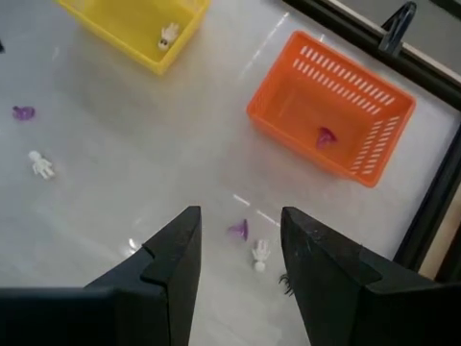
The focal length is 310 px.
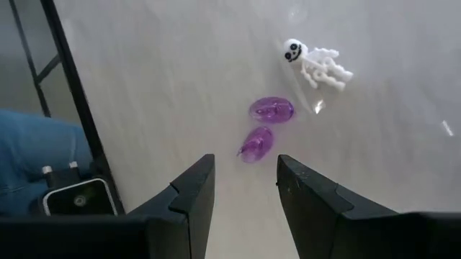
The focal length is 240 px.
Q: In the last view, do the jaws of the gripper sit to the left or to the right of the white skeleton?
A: Left
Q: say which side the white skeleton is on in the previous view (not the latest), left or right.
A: Left
